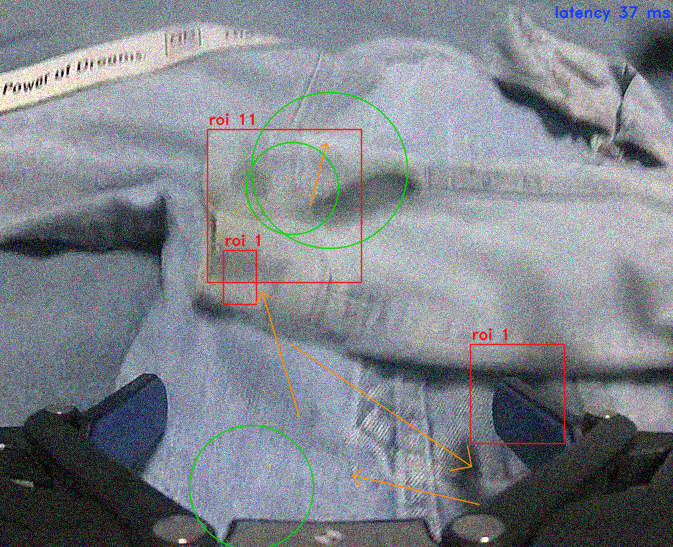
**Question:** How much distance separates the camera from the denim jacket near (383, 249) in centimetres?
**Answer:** 19.7

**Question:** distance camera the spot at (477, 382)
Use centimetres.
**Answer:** 19.0

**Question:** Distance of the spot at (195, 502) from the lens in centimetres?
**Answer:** 13.7

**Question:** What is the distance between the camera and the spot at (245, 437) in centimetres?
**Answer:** 15.8

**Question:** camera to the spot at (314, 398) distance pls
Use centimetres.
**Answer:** 17.3

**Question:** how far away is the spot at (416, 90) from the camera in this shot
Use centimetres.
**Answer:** 32.6

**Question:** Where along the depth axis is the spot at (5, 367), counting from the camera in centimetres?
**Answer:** 14.9

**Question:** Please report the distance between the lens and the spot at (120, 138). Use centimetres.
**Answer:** 23.1

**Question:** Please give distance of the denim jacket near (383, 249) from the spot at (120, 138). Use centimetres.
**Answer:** 14.4

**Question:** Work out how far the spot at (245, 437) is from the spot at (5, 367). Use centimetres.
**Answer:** 9.0

